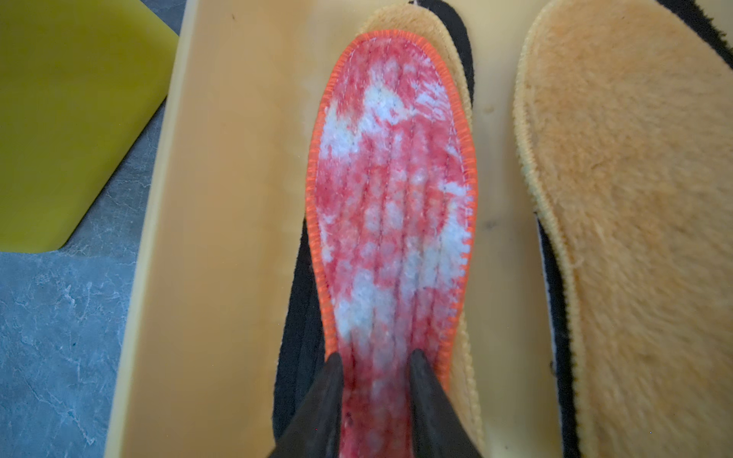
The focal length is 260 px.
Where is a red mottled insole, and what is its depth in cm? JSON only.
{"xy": [393, 190], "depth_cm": 9.9}
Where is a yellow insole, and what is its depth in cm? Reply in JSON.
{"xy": [450, 67], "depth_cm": 11.4}
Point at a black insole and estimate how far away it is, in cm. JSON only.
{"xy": [299, 326], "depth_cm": 11.8}
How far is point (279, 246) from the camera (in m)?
0.121
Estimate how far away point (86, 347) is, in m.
0.185
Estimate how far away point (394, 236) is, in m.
0.095
